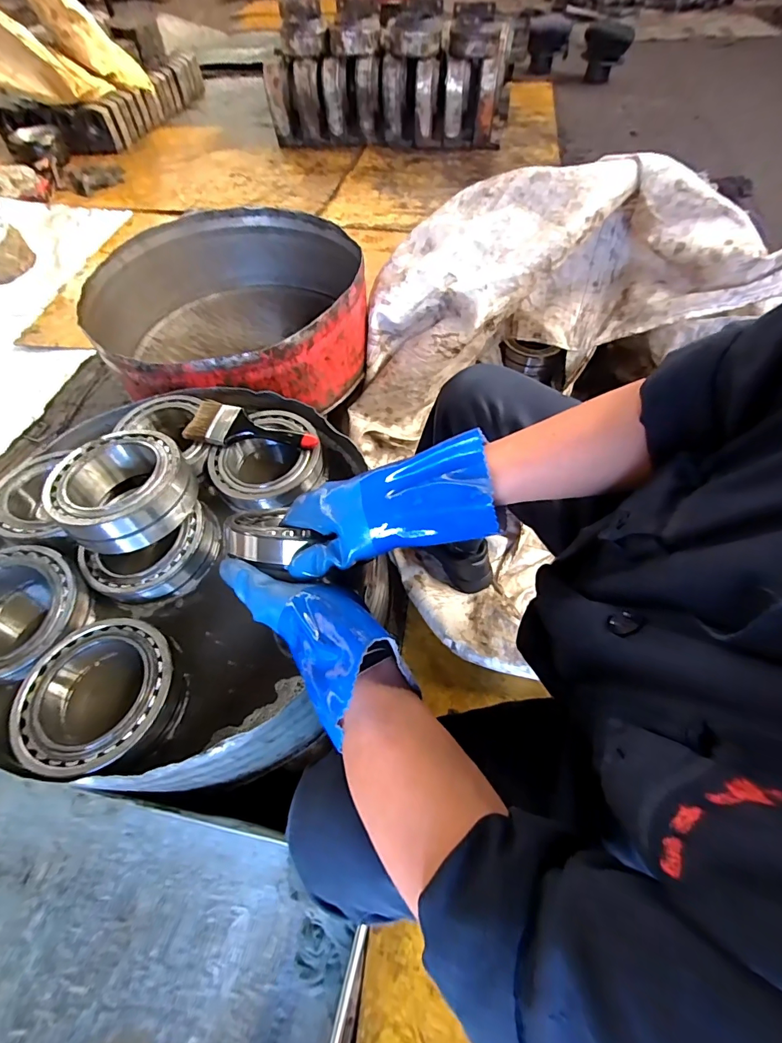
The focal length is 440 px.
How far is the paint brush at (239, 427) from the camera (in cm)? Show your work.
Opposite edges: (192, 418), (319, 446)
True span parallel to the image plane: about 19.6 cm
Span in pixels = sqrt((319 - 192)^2 + (446 - 418)^2) = 130 px
Depth = focal length * true span / span in pixels = 440 * 19.6 / 130 = 66.3 cm
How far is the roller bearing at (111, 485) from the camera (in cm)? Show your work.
Opposite edges: (42, 491), (198, 491)
True span parallel to the image plane: about 20.8 cm
Span in pixels = 198 - 42 = 156 px
Depth = focal length * true span / span in pixels = 440 * 20.8 / 156 = 58.7 cm
